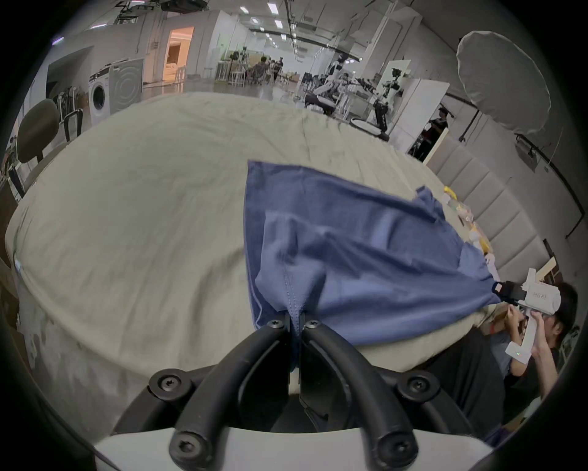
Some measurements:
[request] Guess how far pixel (214, 178) is from the lens. In mm, please. Format: JSON
[reply] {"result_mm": 247}
[request] which one closer to camera, pixel (207, 193) or pixel (152, 330)? Format: JSON
[reply] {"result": "pixel (152, 330)"}
[request] Camera distance of pixel (163, 308), in mm? Format: JSON
[reply] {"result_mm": 123}
[request] Say which is nearer to the lens: pixel (404, 146) or pixel (278, 183). Format: JSON
[reply] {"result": "pixel (278, 183)"}
[request] distance from camera to pixel (330, 199), in mm? Format: JSON
[reply] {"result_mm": 284}
